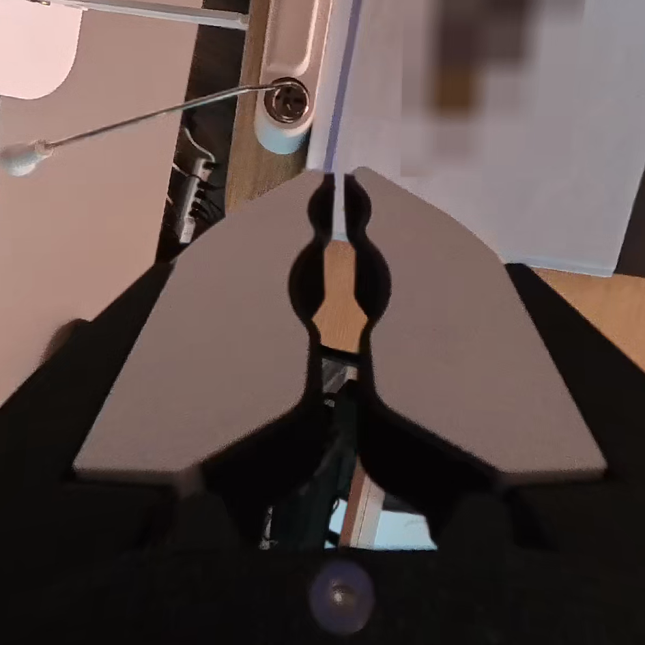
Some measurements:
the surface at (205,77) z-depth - 443 mm
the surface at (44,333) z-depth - 329 mm
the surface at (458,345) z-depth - 82 mm
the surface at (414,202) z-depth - 109 mm
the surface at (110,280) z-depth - 367 mm
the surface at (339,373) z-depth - 2911 mm
